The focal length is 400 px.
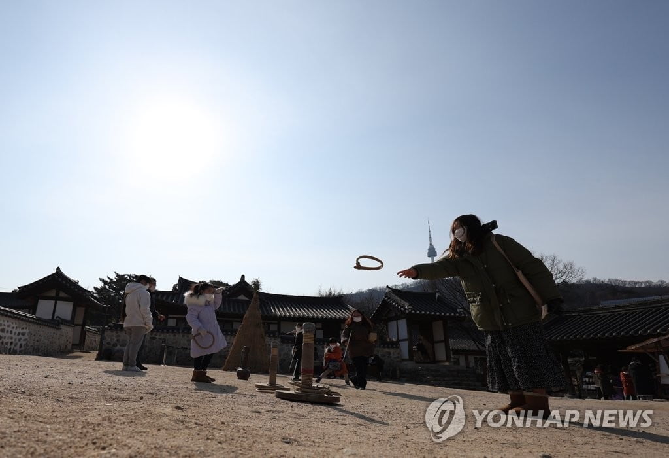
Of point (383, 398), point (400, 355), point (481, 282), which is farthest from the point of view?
point (400, 355)

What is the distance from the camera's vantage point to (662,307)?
16.1m

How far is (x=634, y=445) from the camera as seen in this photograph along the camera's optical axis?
2979 millimetres

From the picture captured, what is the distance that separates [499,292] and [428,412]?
1.55 meters

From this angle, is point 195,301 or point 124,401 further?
point 195,301

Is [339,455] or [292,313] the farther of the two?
[292,313]

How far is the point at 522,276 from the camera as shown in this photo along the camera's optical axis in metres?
3.87

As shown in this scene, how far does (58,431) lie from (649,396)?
15.5m

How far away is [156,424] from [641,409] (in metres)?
6.07

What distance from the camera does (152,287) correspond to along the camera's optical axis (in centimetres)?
827

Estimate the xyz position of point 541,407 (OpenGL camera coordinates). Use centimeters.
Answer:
(196, -170, -379)

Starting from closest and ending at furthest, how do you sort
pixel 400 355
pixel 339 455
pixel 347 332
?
pixel 339 455 < pixel 347 332 < pixel 400 355

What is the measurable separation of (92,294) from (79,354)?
725 cm

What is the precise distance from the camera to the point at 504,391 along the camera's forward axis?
13.2 ft

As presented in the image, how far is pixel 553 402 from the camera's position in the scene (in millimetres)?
6113

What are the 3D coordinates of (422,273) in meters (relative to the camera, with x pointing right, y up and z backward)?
(0.93, -0.48, -4.25)

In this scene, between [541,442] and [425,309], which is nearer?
[541,442]

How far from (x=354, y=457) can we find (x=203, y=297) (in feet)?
16.1

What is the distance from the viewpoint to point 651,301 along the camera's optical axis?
53.6 ft

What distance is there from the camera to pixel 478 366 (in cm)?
3028

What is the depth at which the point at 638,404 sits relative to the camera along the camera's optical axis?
6316 millimetres

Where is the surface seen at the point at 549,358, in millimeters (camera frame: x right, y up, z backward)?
(2031, -1217, -3770)

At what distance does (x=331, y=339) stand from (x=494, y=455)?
8.73 metres
